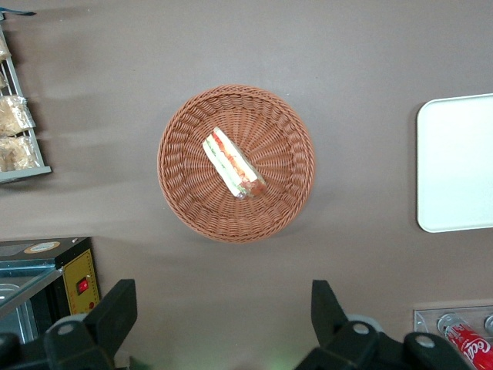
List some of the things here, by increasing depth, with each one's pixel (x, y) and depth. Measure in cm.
plastic-wrapped bread: [243, 180]; 49.2 cm
black yellow toaster machine: [43, 282]; 49.7 cm
plastic-wrapped bread: [15, 117]; 56.8 cm
round wicker basket: [274, 139]; 58.1 cm
plastic-wrapped bread: [16, 153]; 58.4 cm
gray wire rack: [13, 89]; 58.4 cm
white tray: [454, 187]; 59.8 cm
red soda can: [454, 327]; 61.8 cm

